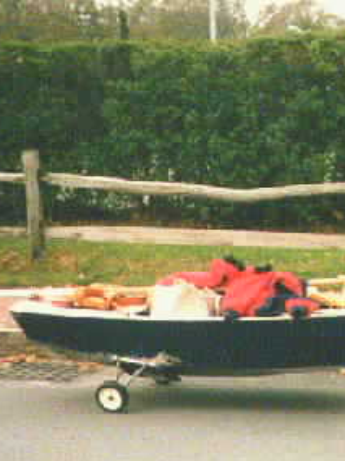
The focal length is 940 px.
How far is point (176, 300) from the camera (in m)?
5.484
